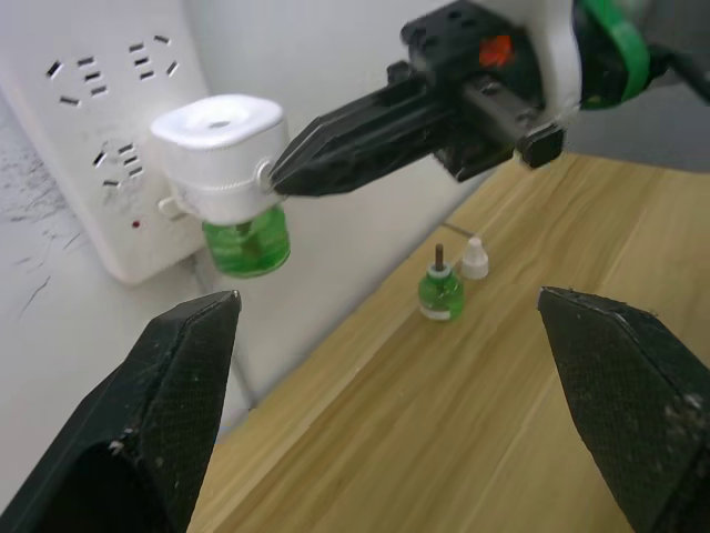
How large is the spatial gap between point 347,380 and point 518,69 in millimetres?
310

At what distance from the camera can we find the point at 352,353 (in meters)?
0.43

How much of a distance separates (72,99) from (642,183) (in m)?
0.57

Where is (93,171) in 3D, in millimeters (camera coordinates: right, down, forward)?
(-127, -46, 209)

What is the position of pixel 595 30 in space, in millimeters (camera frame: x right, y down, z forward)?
(90, -88, 161)

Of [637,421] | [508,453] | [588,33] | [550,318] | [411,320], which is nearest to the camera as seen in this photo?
[637,421]

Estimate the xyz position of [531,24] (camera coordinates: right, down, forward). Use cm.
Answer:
(6.3, -8.7, 15.4)

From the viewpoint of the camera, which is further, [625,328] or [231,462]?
[231,462]

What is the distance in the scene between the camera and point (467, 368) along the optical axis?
1.270 ft

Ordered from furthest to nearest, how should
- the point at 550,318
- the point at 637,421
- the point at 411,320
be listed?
the point at 411,320, the point at 550,318, the point at 637,421

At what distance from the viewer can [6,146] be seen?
7.76 inches

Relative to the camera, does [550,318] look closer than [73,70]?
Yes

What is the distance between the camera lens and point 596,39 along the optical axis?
0.533 ft

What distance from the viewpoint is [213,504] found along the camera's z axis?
1.125 feet

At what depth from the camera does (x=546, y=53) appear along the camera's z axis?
0.16 m

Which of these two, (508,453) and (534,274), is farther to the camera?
(534,274)

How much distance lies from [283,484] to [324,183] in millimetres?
275

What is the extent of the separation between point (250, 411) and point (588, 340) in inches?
14.47

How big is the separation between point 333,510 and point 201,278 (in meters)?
0.20

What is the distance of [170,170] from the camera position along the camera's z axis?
18.6cm

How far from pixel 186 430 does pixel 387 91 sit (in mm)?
143

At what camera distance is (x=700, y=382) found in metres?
0.06

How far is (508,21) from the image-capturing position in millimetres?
157
